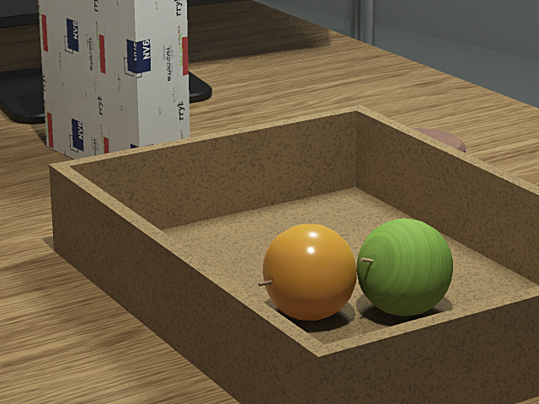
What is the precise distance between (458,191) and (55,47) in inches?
16.76

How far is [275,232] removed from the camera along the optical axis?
4.319 feet

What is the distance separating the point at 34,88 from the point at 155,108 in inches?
12.43

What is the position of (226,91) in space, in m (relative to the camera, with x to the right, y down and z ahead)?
(-0.046, -0.119, 1.702)

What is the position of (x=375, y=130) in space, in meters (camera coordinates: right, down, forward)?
(0.092, -0.062, 1.372)

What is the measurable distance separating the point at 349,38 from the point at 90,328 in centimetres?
83.5

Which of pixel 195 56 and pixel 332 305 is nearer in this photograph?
pixel 332 305

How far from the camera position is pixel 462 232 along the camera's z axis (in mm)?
1288

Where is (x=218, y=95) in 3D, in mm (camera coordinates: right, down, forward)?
(-54, -114, 1688)

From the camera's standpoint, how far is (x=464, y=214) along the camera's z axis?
4.202ft

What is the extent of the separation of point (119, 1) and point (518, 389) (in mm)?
536

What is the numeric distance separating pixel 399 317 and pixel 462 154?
183 millimetres

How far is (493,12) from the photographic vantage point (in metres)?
4.620

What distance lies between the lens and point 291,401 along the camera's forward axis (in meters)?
0.982

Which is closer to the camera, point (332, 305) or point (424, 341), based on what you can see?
point (424, 341)

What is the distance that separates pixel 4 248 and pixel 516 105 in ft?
1.999

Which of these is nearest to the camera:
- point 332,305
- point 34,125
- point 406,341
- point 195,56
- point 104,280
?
point 406,341

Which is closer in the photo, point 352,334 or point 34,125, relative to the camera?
point 352,334

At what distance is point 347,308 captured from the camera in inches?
46.31

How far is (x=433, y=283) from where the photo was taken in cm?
112.8

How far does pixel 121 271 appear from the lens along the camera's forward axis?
46.29 inches

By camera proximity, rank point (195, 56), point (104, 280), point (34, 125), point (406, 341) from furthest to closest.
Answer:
point (195, 56) > point (34, 125) > point (104, 280) > point (406, 341)

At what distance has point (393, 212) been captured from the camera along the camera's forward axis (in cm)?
135.8
